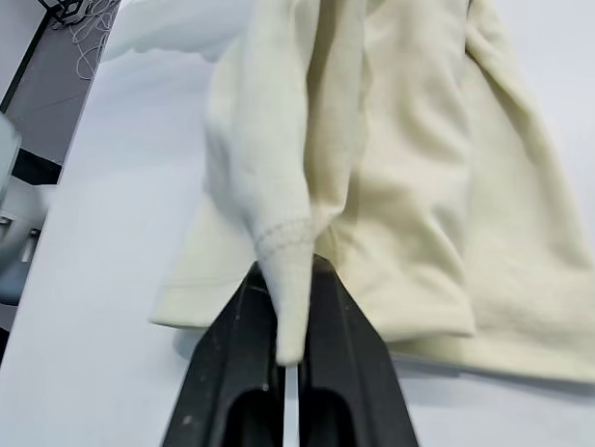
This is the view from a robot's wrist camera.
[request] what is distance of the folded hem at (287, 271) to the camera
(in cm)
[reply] 6.4 centimetres
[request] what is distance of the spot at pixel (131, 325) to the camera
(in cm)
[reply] 16.2 centimetres
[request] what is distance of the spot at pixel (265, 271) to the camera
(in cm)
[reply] 6.6 centimetres
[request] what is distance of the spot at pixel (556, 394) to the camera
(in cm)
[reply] 10.1 centimetres
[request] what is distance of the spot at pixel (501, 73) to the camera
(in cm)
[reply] 14.8 centimetres
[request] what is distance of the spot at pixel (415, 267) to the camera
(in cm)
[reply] 10.9 centimetres
